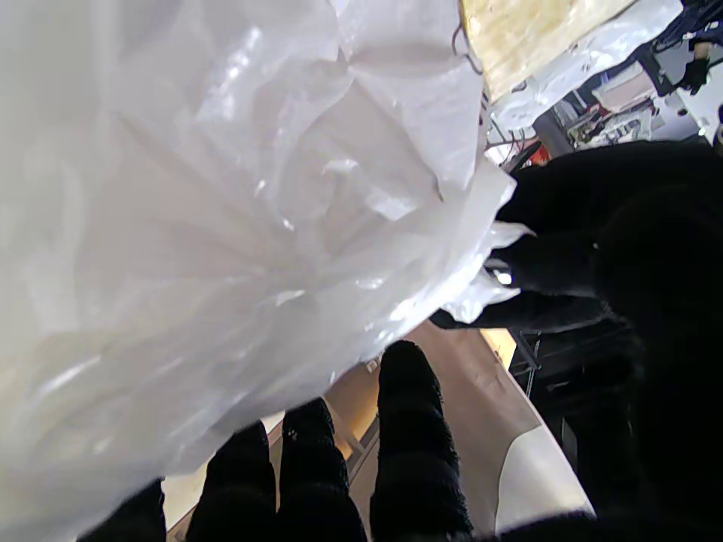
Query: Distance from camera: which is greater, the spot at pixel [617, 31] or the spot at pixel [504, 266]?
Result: The spot at pixel [617, 31]
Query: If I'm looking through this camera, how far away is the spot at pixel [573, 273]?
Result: Roughly 157 millimetres
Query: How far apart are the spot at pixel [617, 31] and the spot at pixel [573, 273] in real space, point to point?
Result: Roughly 751 millimetres
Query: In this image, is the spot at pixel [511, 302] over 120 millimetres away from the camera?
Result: Yes
